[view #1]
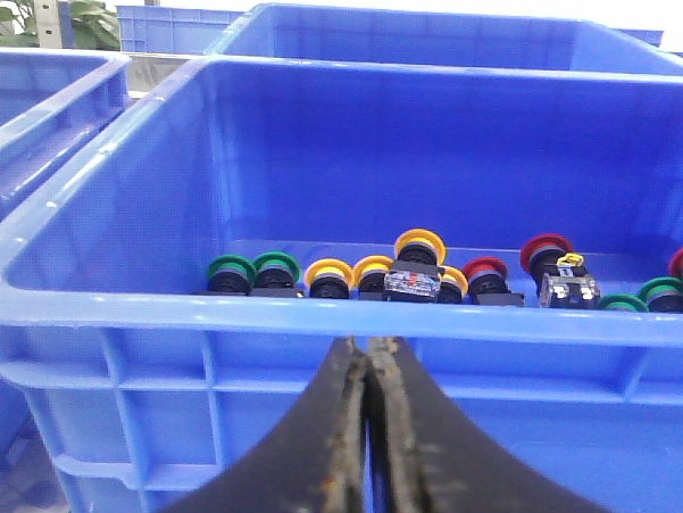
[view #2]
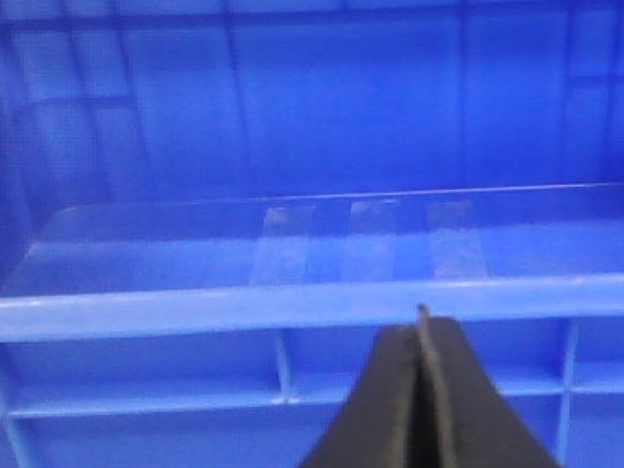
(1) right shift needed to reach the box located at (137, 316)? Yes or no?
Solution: no
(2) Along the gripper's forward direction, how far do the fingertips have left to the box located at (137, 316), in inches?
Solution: 2.0 inches
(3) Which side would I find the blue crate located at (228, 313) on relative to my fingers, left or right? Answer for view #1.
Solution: left
